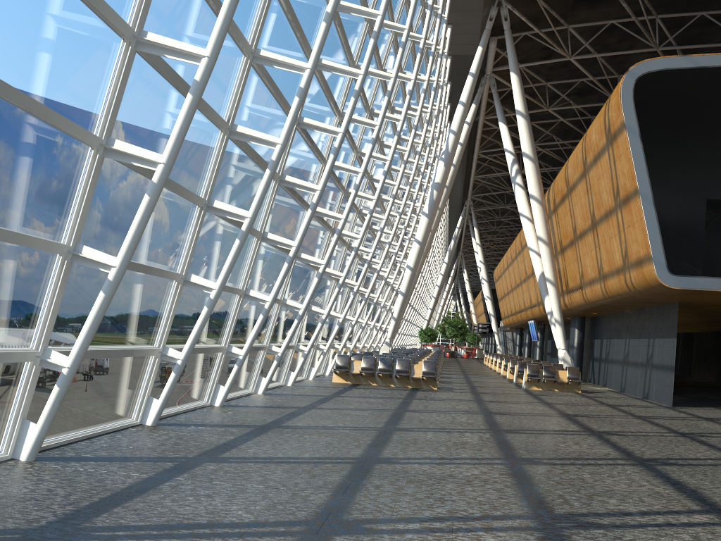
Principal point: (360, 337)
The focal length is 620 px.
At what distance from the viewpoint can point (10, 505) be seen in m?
4.83

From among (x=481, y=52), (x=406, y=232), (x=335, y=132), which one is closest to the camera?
(x=335, y=132)

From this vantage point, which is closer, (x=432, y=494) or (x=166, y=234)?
(x=432, y=494)

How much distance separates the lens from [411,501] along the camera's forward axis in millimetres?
5659

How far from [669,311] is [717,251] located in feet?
17.3

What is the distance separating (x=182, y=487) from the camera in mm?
5688

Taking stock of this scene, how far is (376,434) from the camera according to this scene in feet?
30.9

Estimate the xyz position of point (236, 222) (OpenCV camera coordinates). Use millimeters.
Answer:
(-2038, -1895, 10237)

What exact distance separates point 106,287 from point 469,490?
4156 mm

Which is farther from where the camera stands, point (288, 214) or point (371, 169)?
point (371, 169)

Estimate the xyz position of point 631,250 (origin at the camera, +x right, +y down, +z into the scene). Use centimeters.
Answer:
(697, -225, 1598)

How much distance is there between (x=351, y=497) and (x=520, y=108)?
22.2m

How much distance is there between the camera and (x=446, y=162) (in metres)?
25.0

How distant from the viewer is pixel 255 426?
375 inches

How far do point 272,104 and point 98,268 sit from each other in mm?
5301

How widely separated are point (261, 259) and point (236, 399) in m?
3.02

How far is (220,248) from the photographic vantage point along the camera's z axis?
10.1m

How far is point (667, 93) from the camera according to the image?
1600cm

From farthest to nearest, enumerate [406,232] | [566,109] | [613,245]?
[566,109] → [406,232] → [613,245]

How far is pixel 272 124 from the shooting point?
10610mm

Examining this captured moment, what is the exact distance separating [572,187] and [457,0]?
27.8 feet

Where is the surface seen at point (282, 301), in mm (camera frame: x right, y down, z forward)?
(-1796, -849, 14332)

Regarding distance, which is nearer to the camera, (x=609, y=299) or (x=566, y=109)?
(x=609, y=299)
